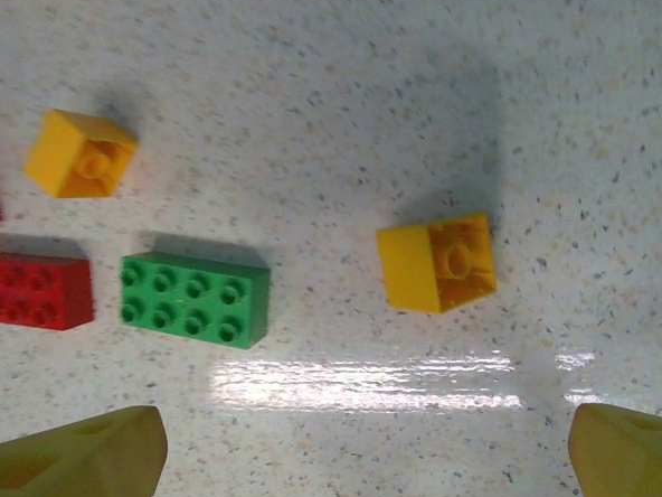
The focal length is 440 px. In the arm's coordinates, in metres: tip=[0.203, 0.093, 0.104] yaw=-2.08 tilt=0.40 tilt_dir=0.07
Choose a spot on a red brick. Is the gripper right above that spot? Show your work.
Red brick: at (39, 292)
Where the gripper would land: (415, 318)
Offset right in the picture ≈ -0.176 m
Offset up in the picture ≈ 0.009 m
Picture right, in the arm's axes = (cos(yaw), sin(yaw)) = (cos(-2.08), sin(-2.08)) = (-0.487, -0.873)
Picture up, in the arm's axes = (-sin(yaw), cos(yaw)) = (0.873, -0.487)
Move = offset right × picture right + offset up × picture up = -0.176 × (-0.487, -0.873) + 0.009 × (0.873, -0.487) = (0.094, 0.149) m
Goal = tip + move = (0.203, 0.093) + (0.094, 0.149) = (0.297, 0.242) m
Distance to move = √(0.094² + 0.149²) = 0.176 m
Lined up (within 0.02 m)? 0.176 ≥ 0.02, so no
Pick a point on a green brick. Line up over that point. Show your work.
Green brick: at (196, 301)
Where the gripper would land: (415, 318)
Offset right in the picture ≈ -0.092 m
Offset up in the picture ≈ 0.008 m
Picture right, in the arm's axes = (cos(yaw), sin(yaw)) = (cos(-2.08), sin(-2.08)) = (-0.487, -0.873)
Picture up, in the arm's axes = (-sin(yaw), cos(yaw)) = (0.873, -0.487)
Move = offset right × picture right + offset up × picture up = -0.092 × (-0.487, -0.873) + 0.008 × (0.873, -0.487) = (0.052, 0.076) m
Goal = tip + move = (0.203, 0.093) + (0.052, 0.076) = (0.255, 0.169) m
Distance to move = √(0.052² + 0.076²) = 0.092 m
Lined up to begin with (within 0.02 m)? 0.092 ≥ 0.02, so no
